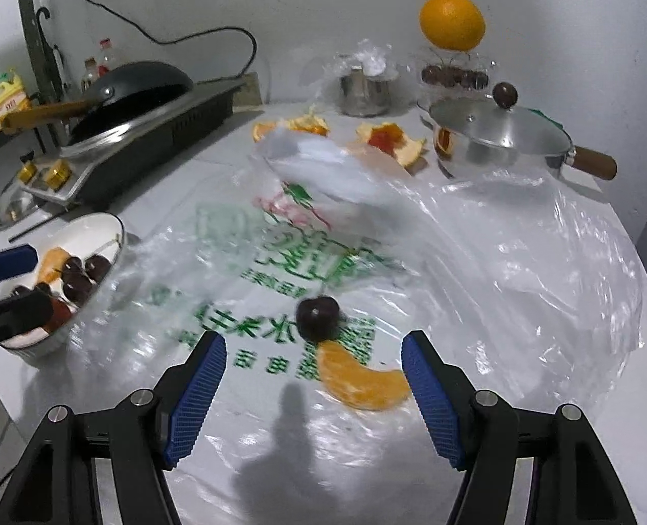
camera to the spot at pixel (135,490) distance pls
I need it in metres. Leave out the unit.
0.042

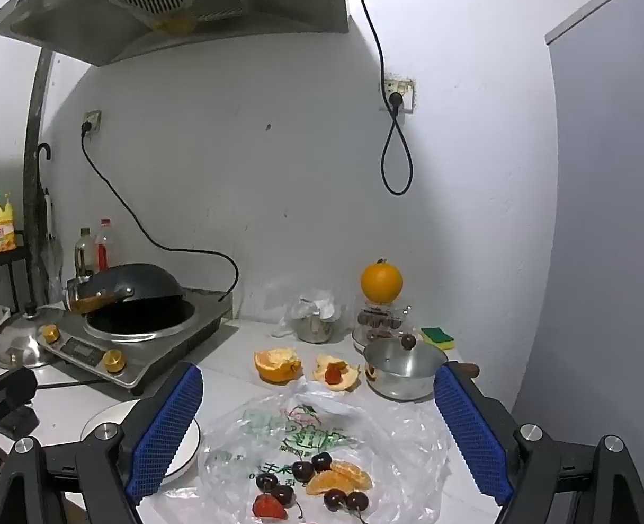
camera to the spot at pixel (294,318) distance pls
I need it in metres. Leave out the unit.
0.797

